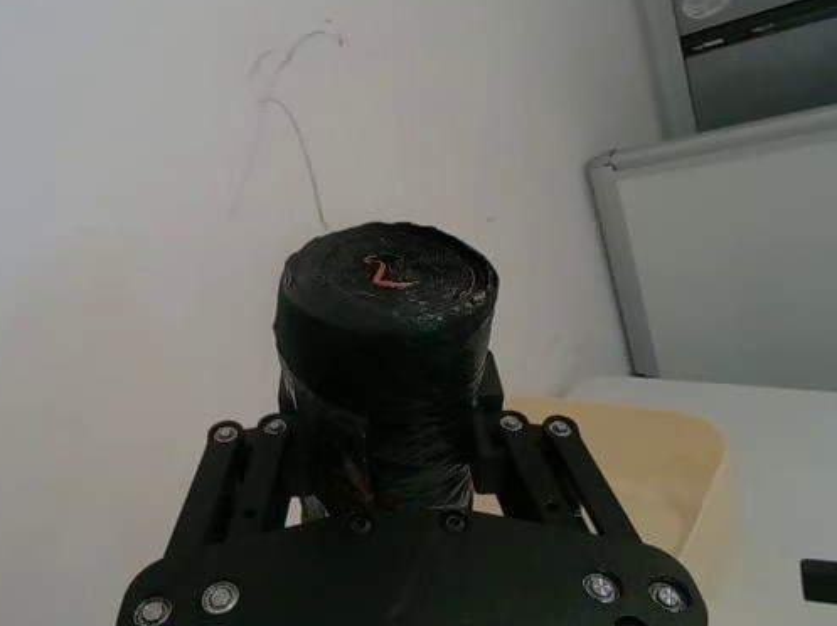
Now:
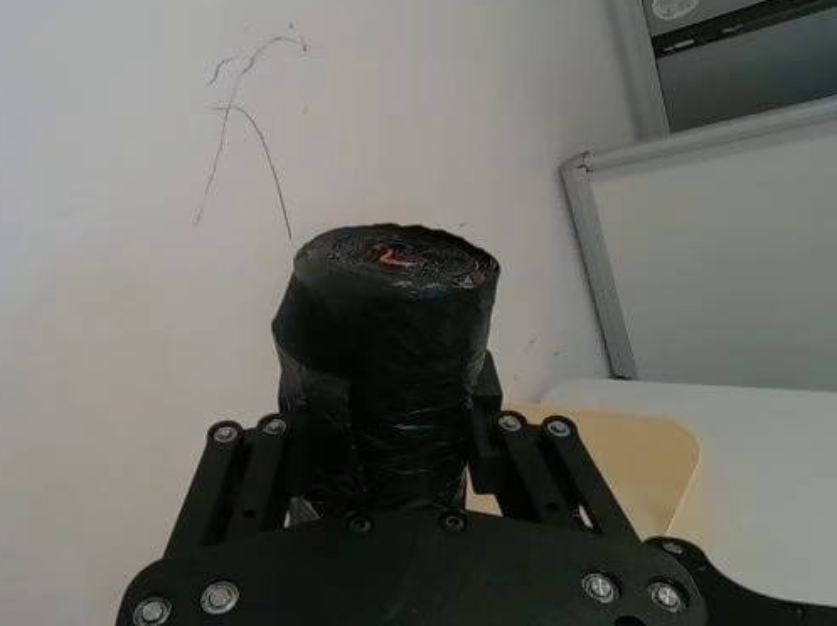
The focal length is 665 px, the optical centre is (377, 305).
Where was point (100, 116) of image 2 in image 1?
[145, 107]
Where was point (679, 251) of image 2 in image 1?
[704, 251]
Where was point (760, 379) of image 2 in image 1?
[783, 381]
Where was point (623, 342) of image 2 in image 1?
[646, 341]
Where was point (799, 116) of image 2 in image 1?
[829, 117]
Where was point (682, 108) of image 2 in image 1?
[709, 108]
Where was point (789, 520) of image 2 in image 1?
[812, 519]
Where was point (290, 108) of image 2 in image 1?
[325, 102]
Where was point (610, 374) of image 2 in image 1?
[632, 372]
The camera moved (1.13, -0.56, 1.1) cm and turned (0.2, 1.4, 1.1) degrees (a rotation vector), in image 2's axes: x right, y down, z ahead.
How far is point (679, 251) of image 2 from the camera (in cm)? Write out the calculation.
In image 1: (704, 251)
Lens distortion: small
With the camera's turn undone = (704, 251) rotated by (-0.2, -1.4, -1.1) degrees = (683, 248)
Parallax in x = 683 - 679 = 4 px, too small to triangulate
Depth by eye: about 106.4 cm
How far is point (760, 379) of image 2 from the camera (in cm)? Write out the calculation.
In image 1: (783, 381)
Lens distortion: small
With the camera's turn undone = (783, 381) rotated by (-0.2, -1.4, -1.1) degrees = (763, 375)
Parallax in y = 375 - 379 = -4 px, too small to triangulate
Depth by eye: about 107.2 cm
